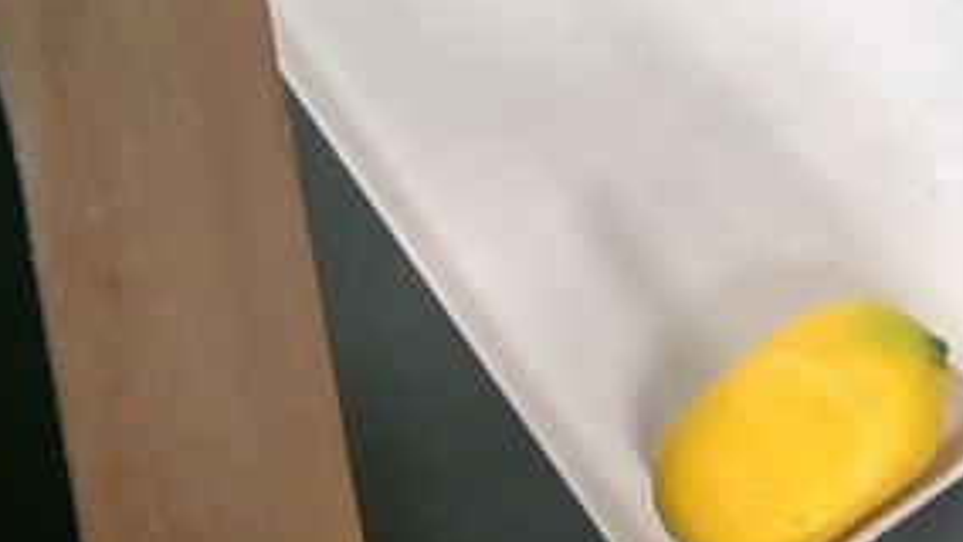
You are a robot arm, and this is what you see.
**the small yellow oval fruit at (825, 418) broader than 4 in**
No.

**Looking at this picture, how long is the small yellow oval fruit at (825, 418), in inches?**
My estimate is 3.2 in.

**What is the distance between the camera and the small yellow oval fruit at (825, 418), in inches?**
About 11.9 in.

